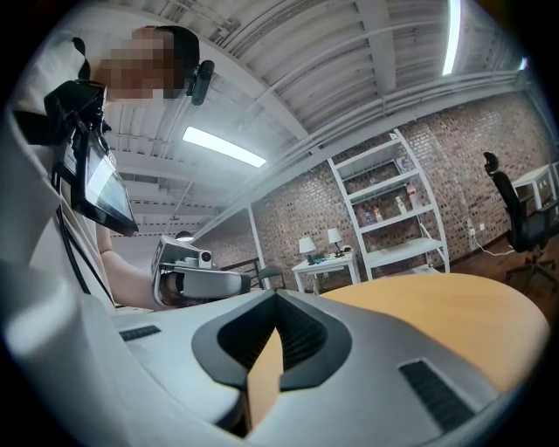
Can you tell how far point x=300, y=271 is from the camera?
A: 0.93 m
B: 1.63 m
B
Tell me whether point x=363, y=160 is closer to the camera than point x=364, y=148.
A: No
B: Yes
B
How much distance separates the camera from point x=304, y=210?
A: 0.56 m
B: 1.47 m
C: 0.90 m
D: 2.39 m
D
